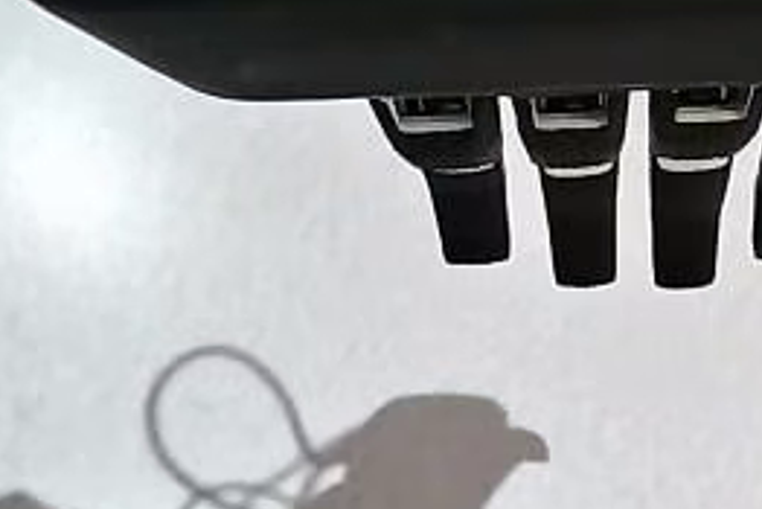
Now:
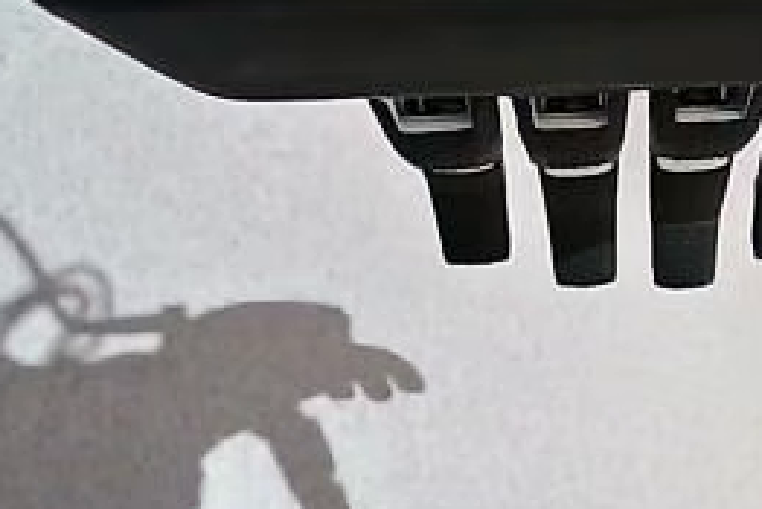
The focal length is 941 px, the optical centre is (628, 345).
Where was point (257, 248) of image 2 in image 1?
[540, 364]
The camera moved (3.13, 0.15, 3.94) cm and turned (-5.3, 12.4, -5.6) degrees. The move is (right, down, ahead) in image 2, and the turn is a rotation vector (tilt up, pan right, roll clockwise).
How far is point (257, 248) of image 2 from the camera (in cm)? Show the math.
In image 1: (540, 364)
Lens distortion: small
Without the rotation = (540, 364) rotated by (5.3, -12.4, 5.6) degrees = (329, 256)
Parallax in x = 329 − 257 = 72 px
Pixels from centre = 329 − 628 = -299 px
Depth = (focal length × move right − pixels from centre × move ahead) ÷ parallax = (941 × 3.13 − (-299) × 3.94) ÷ 72 = (2945.33 − (-1178.06)) ÷ 72 = 4123.39 ÷ 72 = 57.3 cm
